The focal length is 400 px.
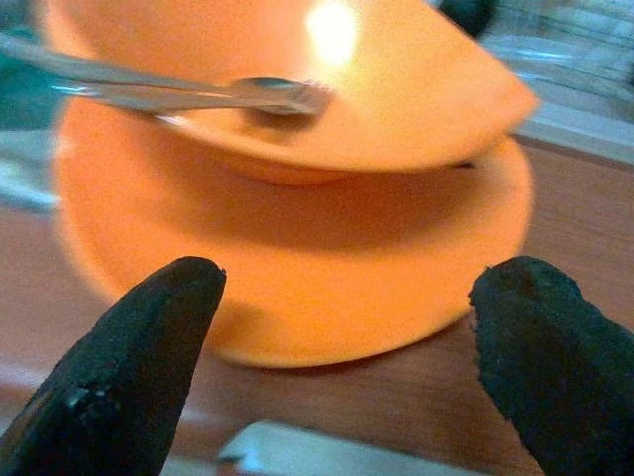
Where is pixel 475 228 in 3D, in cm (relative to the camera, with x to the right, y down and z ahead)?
(6.9, -0.2, 17.3)

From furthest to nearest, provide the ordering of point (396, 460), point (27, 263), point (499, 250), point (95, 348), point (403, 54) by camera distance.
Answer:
point (403, 54) > point (499, 250) > point (27, 263) > point (396, 460) > point (95, 348)

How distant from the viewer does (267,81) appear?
22.1 centimetres

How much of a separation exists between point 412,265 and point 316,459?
0.08 meters

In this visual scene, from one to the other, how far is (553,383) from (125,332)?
0.07 metres

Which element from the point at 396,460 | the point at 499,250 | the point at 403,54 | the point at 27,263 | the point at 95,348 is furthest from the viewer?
the point at 403,54

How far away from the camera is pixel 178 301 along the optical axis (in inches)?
3.06

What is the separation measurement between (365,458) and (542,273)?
75 millimetres

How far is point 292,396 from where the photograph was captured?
4.87 inches

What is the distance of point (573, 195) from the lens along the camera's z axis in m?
0.24

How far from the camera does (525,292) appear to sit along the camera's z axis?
0.08 metres

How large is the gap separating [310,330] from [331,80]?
0.16 metres

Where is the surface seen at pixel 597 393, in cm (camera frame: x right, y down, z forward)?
(4.3, 2.5, 6.1)

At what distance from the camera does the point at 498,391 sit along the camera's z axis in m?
0.08

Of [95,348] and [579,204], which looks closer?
[95,348]

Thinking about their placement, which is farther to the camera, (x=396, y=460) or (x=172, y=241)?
(x=172, y=241)

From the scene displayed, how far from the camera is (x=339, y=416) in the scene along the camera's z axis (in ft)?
0.40

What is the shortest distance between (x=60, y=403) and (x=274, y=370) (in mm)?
79

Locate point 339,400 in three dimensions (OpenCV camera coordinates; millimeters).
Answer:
(7, 53, 125)

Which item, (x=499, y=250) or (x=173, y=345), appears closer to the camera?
(x=173, y=345)

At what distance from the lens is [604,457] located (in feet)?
0.19

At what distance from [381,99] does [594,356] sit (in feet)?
0.60

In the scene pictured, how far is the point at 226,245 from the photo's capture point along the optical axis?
150 millimetres
